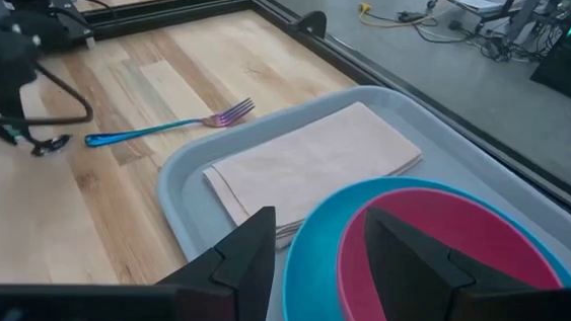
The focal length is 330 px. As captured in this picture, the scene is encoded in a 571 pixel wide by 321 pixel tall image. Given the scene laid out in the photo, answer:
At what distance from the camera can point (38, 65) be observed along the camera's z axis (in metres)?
0.290

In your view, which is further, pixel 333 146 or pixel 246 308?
pixel 333 146

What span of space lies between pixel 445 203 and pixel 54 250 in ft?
1.101

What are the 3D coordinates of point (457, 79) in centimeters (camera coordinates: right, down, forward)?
(120.3, -56.6, 227.3)

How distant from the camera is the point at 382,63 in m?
2.337

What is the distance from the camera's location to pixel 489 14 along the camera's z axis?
108.35 inches

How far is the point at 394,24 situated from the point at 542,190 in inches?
109.41

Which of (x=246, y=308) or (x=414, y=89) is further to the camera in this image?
(x=414, y=89)

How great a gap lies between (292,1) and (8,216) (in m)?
3.049

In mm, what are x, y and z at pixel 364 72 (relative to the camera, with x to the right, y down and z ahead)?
(126, -140, 521)

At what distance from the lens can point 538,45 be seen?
2.566 metres

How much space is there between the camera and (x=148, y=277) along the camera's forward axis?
28.0 cm

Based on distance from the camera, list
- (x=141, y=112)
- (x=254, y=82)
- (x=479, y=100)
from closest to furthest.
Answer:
1. (x=141, y=112)
2. (x=254, y=82)
3. (x=479, y=100)

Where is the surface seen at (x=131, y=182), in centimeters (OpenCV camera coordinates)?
(-16.2, 2.4, 34.9)

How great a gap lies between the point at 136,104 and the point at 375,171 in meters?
0.318

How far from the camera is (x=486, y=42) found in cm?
267.9

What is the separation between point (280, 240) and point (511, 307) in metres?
0.277

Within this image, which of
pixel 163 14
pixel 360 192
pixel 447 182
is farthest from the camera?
pixel 163 14

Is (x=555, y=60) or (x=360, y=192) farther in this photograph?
(x=555, y=60)

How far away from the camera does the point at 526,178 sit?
1.250 ft

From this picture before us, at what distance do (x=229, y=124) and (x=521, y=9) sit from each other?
312.6cm

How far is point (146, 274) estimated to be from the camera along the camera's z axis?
0.282 metres

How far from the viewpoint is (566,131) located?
197.0 centimetres
